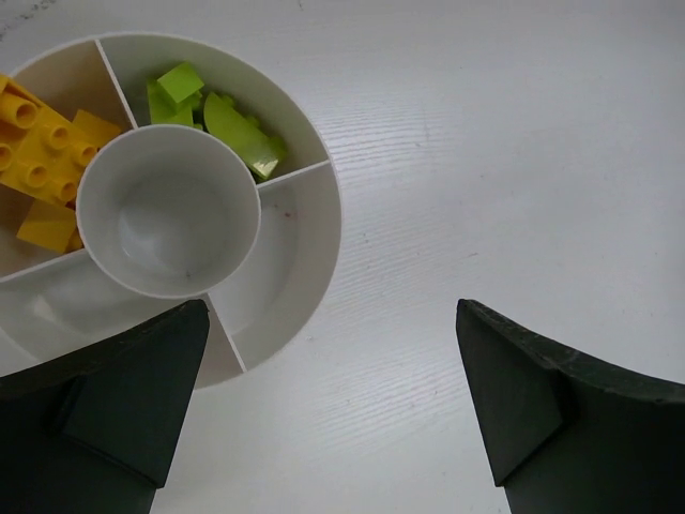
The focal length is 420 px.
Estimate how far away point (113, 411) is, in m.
0.09
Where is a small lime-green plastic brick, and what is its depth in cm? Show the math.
Pixel: (179, 82)
Edge pixels: (166, 93), (196, 72)
Size in pixels = sqrt((196 - 166)^2 + (93 - 72)^2) = 37 px
Physical size ≈ 1.7 cm
Depth = focal length * physical size / size in pixels = 420 * 1.7 / 37 = 19.3 cm
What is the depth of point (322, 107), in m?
0.29
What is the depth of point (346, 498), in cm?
30.8
